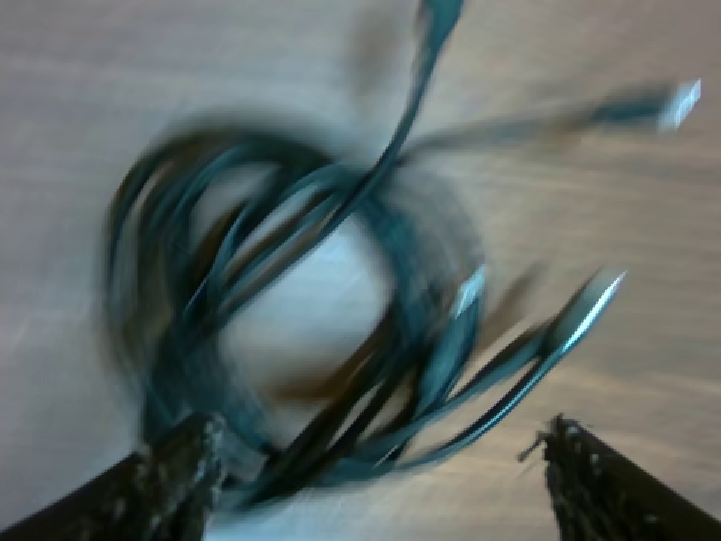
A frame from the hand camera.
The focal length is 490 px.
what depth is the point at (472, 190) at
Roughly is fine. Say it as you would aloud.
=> one hundred ninety-nine millimetres
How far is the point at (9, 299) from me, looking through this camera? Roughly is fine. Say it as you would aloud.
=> one hundred sixty-one millimetres
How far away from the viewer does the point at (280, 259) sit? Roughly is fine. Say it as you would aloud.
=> one hundred eighty-one millimetres
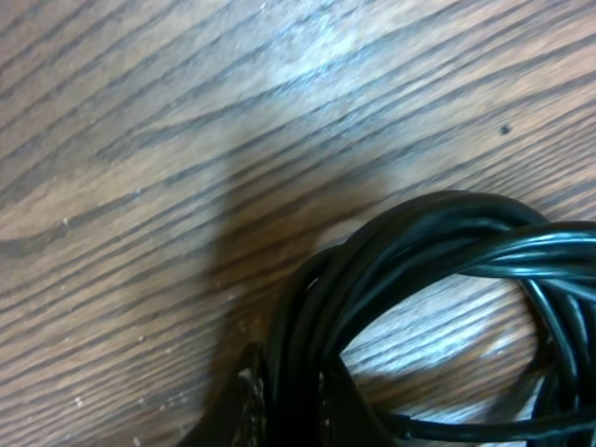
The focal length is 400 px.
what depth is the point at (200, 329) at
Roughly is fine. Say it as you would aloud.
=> one hundred twenty-six millimetres
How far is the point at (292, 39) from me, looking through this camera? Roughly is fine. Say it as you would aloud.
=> one hundred eleven millimetres
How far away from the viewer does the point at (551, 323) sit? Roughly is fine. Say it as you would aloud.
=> one hundred sixteen millimetres
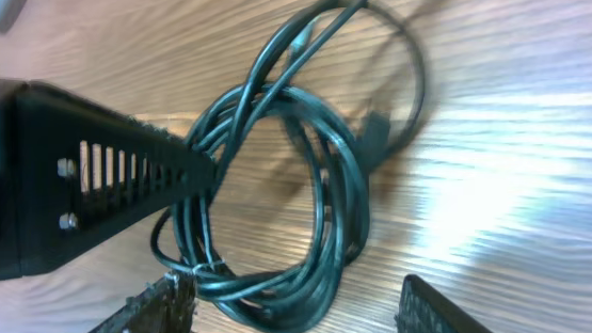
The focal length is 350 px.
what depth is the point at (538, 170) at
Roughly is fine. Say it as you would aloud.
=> one hundred seventy-one millimetres
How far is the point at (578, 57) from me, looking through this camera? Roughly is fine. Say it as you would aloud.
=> one hundred seventy-one millimetres
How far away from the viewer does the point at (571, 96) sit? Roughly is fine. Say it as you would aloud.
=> one hundred seventy millimetres
